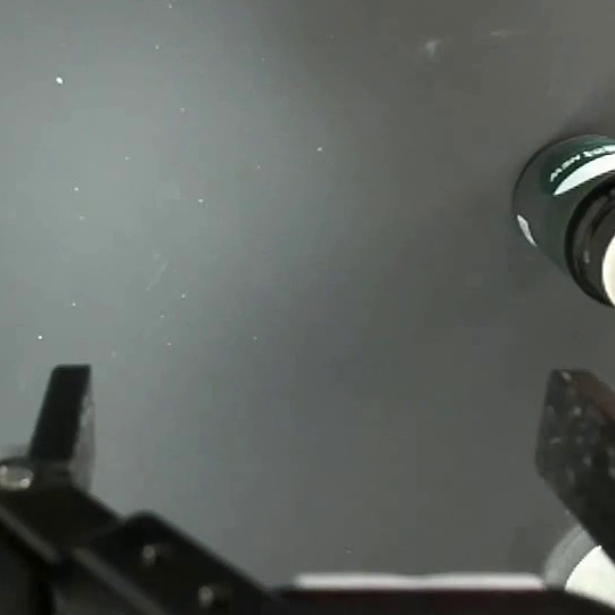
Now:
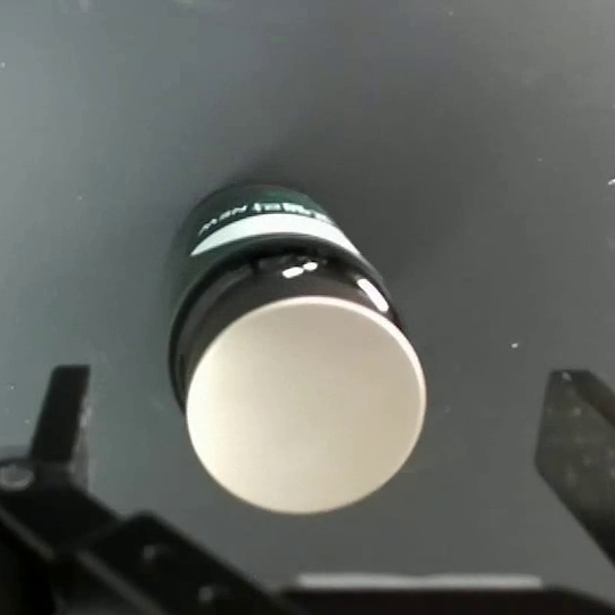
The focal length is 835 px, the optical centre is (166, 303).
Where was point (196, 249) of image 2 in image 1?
[555, 194]
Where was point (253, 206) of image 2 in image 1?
[584, 154]
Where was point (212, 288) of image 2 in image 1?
[584, 219]
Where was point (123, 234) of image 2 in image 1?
[477, 194]
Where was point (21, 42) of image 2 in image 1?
[391, 90]
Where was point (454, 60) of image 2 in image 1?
out of view
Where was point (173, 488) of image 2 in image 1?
[539, 358]
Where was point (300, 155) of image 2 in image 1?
[593, 111]
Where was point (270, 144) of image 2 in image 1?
[570, 109]
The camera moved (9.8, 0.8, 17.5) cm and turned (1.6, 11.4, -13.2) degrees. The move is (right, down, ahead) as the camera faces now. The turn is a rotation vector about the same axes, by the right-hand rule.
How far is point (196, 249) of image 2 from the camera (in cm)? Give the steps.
Match in image 1: (555, 194)
Lens distortion: small
Corrected for the turn = (555, 194) rotated by (-1.6, -11.4, 13.2) degrees = (379, 291)
Parallax in x = 379 - 196 = 183 px
Pixels from centre = 379 - 166 = 213 px
Depth = (focal length * move right - pixels from centre * move ahead) / parallax = (835 * 9.8 - 213 * 17.5) / 183 = (8183 - 3727.5) / 183 = 4455.5 / 183 = 24.3 cm
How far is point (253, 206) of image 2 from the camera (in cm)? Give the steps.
Match in image 1: (584, 154)
Lens distortion: small
Corrected for the turn = (584, 154) rotated by (-1.6, -11.4, 13.2) degrees = (411, 261)
Parallax in x = 411 - 253 = 158 px
Pixels from centre = 411 - 166 = 245 px
Depth = (focal length * move right - pixels from centre * move ahead) / parallax = (835 * 9.8 - 245 * 17.5) / 158 = (8183 - 4287.5) / 158 = 3895.5 / 158 = 24.7 cm
